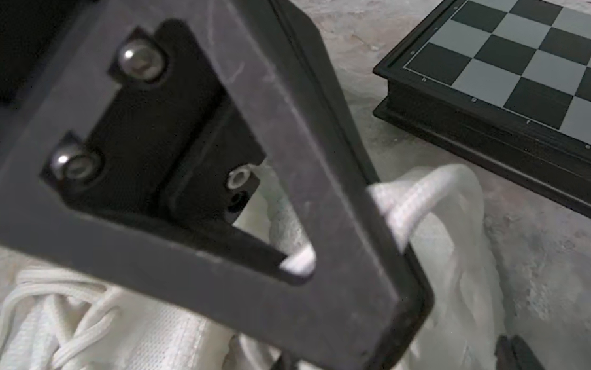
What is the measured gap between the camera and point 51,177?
8.5 centimetres

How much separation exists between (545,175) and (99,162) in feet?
0.78

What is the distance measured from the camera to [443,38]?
0.30m

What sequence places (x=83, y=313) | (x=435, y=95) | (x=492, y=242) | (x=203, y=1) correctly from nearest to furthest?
(x=203, y=1)
(x=83, y=313)
(x=492, y=242)
(x=435, y=95)

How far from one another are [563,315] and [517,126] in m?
0.10

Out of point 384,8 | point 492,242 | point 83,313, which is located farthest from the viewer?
point 384,8

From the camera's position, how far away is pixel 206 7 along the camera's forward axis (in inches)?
2.86

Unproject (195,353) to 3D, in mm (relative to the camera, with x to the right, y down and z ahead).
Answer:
(-36, 61, 202)

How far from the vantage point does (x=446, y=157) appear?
285 mm

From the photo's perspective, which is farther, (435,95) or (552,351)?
(435,95)

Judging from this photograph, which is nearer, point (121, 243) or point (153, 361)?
point (121, 243)

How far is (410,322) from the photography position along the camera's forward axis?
0.202ft

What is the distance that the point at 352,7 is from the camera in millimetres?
433

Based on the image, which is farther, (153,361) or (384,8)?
(384,8)

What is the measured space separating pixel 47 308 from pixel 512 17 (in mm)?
320

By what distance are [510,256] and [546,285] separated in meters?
0.02

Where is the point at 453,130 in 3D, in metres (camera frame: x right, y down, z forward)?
(0.103, -0.032, 0.271)

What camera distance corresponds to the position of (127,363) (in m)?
0.20

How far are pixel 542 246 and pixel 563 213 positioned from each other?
0.090 ft

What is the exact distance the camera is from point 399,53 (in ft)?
0.95

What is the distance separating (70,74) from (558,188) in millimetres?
250

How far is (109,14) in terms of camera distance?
80 mm

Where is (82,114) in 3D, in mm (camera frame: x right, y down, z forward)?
(-34, -12, 82)
